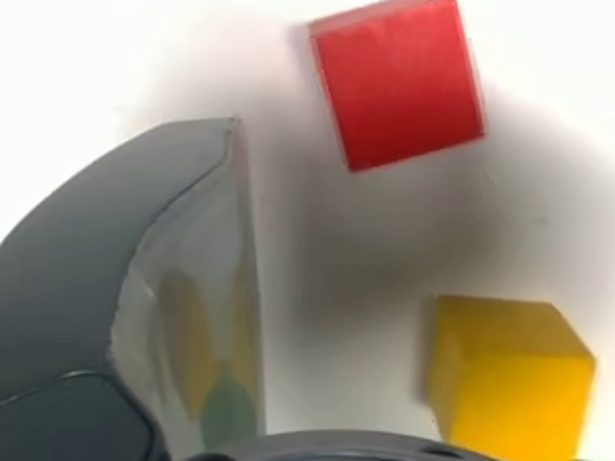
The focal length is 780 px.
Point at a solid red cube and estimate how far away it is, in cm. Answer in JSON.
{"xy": [395, 62], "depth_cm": 20.7}
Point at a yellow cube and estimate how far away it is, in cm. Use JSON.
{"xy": [510, 366], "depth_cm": 23.4}
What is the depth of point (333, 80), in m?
0.21
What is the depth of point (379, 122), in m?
0.21
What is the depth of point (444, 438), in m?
0.25
